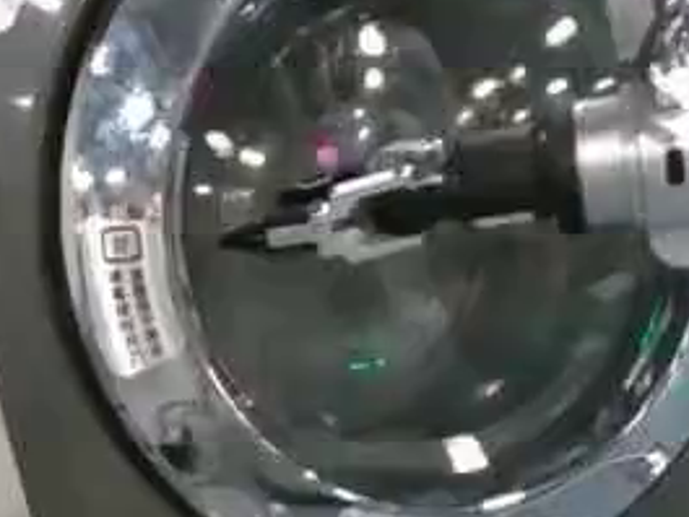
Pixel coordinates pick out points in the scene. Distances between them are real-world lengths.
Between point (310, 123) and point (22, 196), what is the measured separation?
21.5 centimetres

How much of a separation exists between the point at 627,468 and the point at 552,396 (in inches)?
3.19

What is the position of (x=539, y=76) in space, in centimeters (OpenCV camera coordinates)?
(15.3, -14.0, 68.5)

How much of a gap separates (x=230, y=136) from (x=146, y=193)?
8.1 cm

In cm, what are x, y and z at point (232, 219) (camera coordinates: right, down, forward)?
(-8.2, -2.7, 64.3)

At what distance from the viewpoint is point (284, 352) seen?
0.660 m

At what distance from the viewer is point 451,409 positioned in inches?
26.94

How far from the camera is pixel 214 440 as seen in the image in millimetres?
615

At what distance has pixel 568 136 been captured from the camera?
421mm

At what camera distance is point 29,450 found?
23.61 inches

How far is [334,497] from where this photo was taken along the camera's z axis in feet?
2.076

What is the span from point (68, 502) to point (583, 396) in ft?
1.307

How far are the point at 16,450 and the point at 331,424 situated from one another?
9.12 inches

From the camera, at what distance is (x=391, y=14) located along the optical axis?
0.680 m

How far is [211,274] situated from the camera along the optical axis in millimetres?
645

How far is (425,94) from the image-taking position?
682mm

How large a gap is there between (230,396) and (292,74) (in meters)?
0.244

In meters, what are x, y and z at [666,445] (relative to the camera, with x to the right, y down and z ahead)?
(0.254, 0.148, 0.660)
